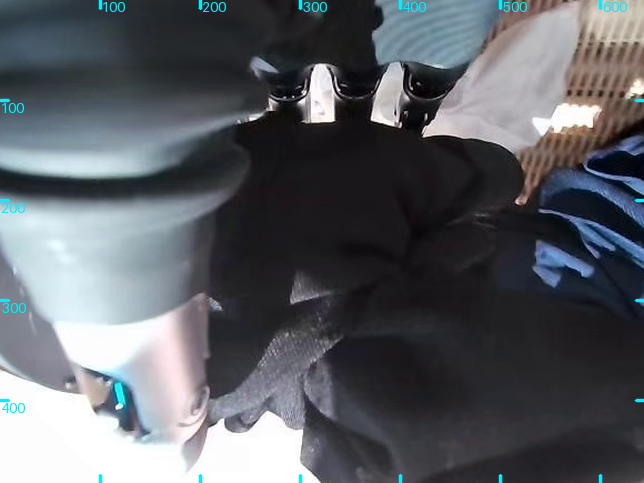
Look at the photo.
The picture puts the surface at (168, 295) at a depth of 6.3 centimeters.
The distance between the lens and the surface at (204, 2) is 4.6 centimeters.
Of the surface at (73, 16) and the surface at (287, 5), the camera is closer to the surface at (73, 16).
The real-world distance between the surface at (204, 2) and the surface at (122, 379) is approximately 6.9 centimeters.
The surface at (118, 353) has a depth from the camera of 6.6 centimeters.
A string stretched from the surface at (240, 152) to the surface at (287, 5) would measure 2.8 centimeters.
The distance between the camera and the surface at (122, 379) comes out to 6.9 centimeters.
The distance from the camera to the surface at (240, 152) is 6.1 centimeters.
